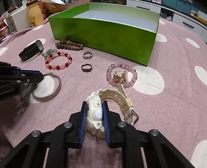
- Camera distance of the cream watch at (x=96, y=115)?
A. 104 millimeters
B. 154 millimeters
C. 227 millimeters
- A
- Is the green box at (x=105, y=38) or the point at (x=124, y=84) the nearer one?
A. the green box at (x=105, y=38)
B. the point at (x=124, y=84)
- B
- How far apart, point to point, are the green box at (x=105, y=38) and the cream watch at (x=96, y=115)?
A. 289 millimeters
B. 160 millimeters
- B
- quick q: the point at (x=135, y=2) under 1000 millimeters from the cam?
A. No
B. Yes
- A
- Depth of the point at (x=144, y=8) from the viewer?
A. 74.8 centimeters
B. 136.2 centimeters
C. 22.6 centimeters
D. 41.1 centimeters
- B
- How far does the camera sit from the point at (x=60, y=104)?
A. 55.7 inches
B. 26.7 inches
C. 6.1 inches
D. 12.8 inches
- C
